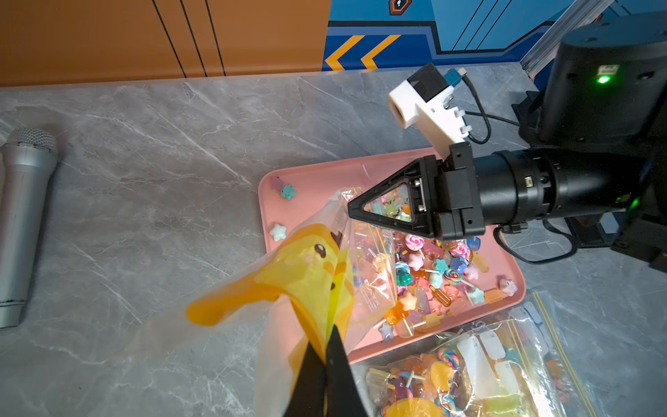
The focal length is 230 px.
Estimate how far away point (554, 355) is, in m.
0.341
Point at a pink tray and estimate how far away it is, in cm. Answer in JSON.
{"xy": [318, 180], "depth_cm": 38.6}
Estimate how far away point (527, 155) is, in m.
0.184
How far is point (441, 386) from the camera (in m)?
0.271
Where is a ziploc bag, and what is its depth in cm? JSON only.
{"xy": [483, 374], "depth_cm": 27.5}
